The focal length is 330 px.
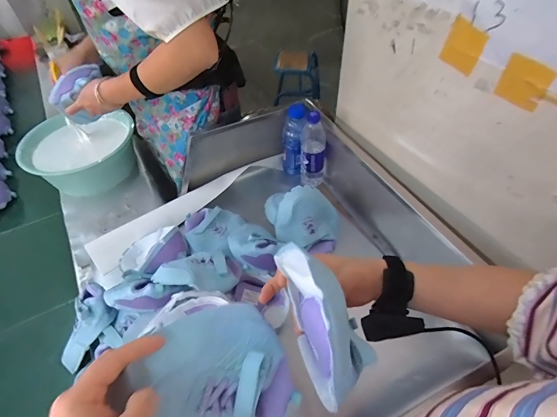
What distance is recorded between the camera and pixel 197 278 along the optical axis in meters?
0.578

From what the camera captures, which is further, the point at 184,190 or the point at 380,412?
the point at 184,190

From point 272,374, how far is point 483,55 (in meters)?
0.509

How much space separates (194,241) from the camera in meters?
0.776

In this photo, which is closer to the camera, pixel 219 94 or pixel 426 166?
pixel 426 166

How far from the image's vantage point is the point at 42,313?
73.9 centimetres

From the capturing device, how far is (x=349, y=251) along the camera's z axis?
767 mm

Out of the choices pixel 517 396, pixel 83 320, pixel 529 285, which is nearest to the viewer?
pixel 517 396

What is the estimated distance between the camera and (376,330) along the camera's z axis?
15.84 inches

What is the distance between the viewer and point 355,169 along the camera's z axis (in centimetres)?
84.2

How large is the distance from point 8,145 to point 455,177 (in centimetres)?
140.9

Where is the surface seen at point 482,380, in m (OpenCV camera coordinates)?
(0.258, 0.218, 0.419)

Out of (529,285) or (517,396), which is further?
(529,285)

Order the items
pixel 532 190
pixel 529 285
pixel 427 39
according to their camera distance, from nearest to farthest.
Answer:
1. pixel 529 285
2. pixel 532 190
3. pixel 427 39

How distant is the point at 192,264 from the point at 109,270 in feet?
0.980

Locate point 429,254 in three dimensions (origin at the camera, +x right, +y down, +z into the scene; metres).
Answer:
(0.313, 0.095, 0.685)

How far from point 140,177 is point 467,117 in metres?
0.867

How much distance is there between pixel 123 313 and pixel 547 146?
735 mm

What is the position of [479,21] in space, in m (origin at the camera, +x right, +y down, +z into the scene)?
(0.277, -0.257, 0.455)

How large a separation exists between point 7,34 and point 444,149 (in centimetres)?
209.7

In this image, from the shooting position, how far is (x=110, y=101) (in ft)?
2.248

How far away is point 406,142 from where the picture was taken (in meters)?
0.665

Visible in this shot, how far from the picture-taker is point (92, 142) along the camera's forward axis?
3.272ft
